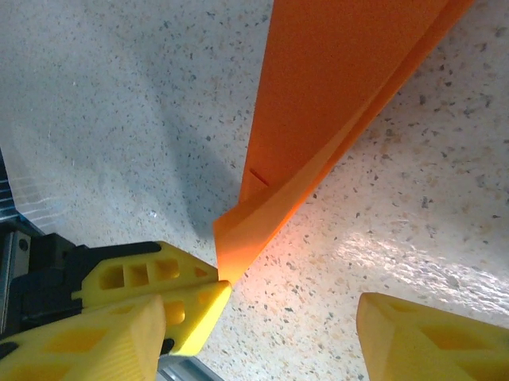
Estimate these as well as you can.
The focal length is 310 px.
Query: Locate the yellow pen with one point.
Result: Not in frame.
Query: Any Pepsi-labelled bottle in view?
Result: Nope.
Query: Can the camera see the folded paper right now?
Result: Yep.
